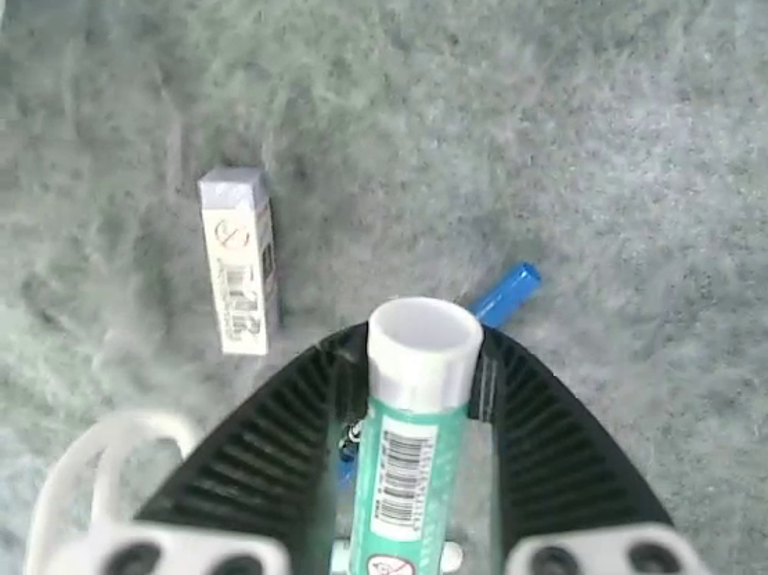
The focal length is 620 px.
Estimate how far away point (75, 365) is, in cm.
22.9
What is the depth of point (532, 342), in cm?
21.5
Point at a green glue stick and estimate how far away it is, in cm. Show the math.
Pixel: (422, 346)
Opposite edges: (362, 433), (460, 441)
Apparent size = sqrt((460 - 362)**2 + (441 - 433)**2) = 98 px
True size ~ 1.9 cm
Distance = focal length * true size / apparent size = 620 * 1.9 / 98 = 12.0 cm
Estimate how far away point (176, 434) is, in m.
0.237
